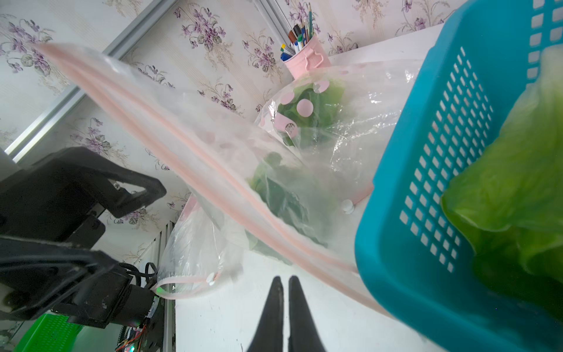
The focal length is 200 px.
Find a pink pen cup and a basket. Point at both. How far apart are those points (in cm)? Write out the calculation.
Pink pen cup: at (311, 59), depth ≈ 43.8 cm
Basket: at (481, 62), depth ≈ 18.5 cm
Difference across the image ≈ 18.7 cm
Depth difference = 43.8 − 18.5 = 25.3 cm
Straight-line distance = √(difference across the image² + depth difference²) = √(18.7² + 25.3²) = 31.5 cm
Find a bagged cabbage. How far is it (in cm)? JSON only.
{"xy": [503, 199], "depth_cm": 10.9}
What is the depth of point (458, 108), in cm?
16.6
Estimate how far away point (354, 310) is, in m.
0.191
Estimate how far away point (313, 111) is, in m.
0.308
